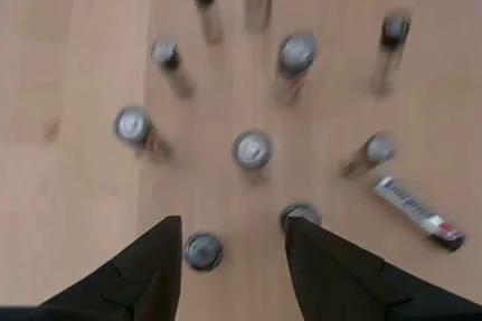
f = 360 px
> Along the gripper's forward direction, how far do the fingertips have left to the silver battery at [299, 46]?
Something like 5 centimeters.
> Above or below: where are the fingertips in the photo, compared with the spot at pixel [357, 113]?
In the photo, the fingertips are below the spot at pixel [357, 113].
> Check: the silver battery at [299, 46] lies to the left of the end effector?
nope
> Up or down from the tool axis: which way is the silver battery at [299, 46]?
It's up in the gripper's frame.
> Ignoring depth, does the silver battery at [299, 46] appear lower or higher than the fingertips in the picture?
The silver battery at [299, 46] is higher in the picture.
